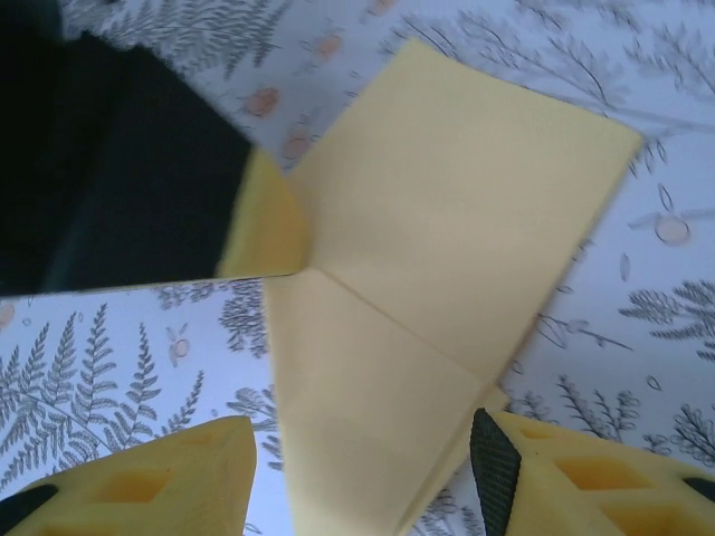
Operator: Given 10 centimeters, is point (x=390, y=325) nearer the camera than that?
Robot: Nope.
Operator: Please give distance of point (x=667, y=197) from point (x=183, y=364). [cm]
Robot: Roughly 19.1 centimeters.
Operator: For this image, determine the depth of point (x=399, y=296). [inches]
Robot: Roughly 6.3 inches.
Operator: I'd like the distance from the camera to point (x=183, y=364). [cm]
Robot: Roughly 18.4 centimeters.
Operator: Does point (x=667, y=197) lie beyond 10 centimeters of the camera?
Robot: Yep.
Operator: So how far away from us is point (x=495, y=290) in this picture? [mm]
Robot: Roughly 149 millimeters.
